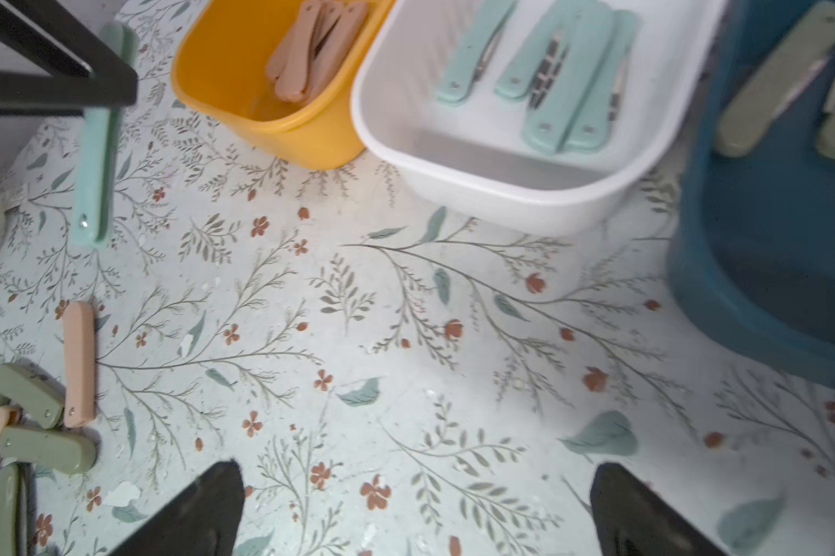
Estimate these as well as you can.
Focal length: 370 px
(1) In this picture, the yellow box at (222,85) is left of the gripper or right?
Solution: left
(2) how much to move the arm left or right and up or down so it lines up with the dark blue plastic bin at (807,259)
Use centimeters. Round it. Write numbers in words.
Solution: nineteen centimetres right, then two centimetres up
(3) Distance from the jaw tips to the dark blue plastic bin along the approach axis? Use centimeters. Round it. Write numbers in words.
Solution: ten centimetres
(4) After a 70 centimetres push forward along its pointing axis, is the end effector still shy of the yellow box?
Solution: no
